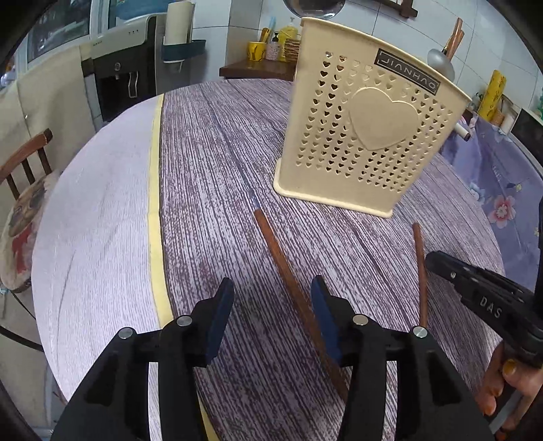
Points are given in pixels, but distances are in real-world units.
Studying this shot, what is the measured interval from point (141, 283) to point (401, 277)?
0.211 metres

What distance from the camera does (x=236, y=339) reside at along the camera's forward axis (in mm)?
114

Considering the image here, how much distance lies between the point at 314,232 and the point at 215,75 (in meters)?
0.847

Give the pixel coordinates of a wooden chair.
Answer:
(23, 160)

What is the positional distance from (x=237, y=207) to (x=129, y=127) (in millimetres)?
250

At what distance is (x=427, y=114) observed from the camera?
0.105 meters

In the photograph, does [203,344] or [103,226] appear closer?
[203,344]

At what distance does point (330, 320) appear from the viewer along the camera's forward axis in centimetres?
7.9

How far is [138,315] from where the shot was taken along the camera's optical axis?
109mm

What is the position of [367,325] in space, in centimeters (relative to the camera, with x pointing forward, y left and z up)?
(7.0, -3.8, -3.9)

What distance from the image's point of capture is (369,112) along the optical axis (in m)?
0.117

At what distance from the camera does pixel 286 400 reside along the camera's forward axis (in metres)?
0.093

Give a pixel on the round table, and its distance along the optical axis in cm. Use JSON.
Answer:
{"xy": [102, 221], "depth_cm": 14.5}

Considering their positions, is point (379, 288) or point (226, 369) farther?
point (379, 288)

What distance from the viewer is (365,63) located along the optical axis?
8.9cm

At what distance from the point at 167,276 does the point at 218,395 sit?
0.086m

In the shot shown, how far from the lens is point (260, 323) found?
122mm

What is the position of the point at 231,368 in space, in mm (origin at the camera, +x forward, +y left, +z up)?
(102, 24, -84)

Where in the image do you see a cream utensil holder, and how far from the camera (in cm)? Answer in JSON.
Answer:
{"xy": [367, 119], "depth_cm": 12.1}

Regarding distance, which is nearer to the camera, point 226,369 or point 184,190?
point 226,369
